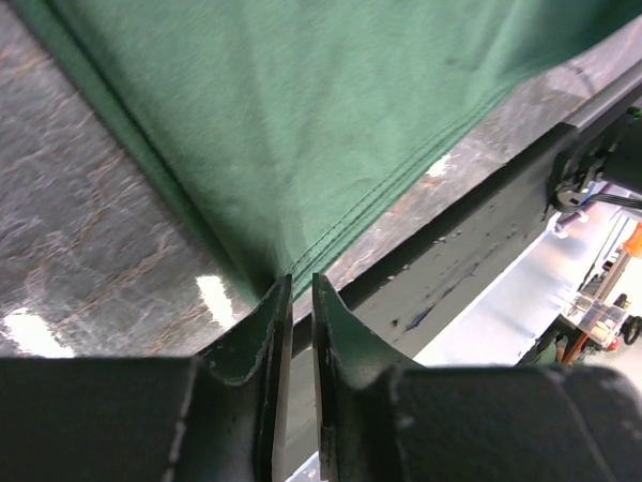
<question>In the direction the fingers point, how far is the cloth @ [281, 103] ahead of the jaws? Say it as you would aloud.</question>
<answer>One inch.</answer>
